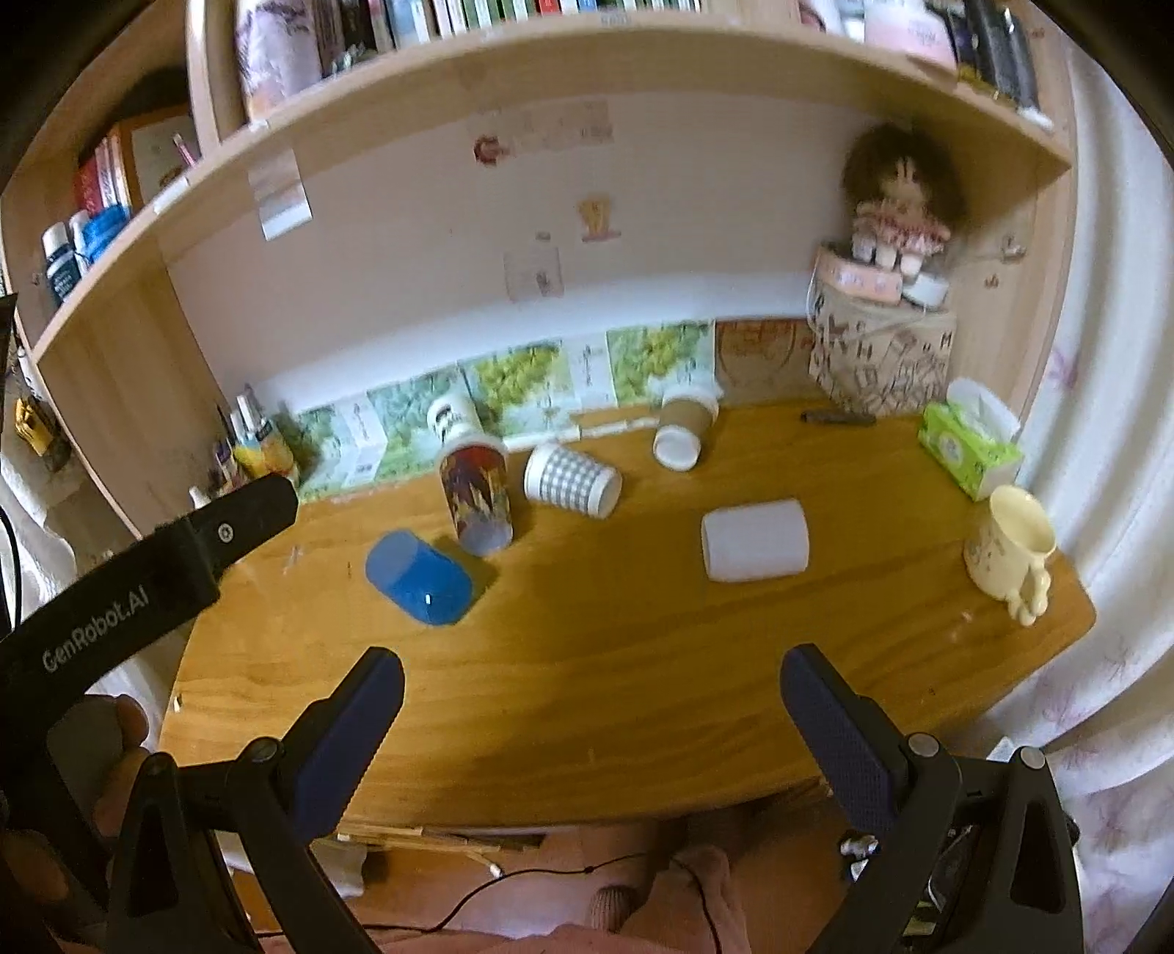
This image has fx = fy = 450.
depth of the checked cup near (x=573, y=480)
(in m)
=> Roughly 0.45 m
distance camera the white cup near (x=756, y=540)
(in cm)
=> Roughly 38 cm
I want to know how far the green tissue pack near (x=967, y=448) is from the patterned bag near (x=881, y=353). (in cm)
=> Roughly 17 cm
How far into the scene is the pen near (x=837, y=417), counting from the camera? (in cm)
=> Roughly 54 cm
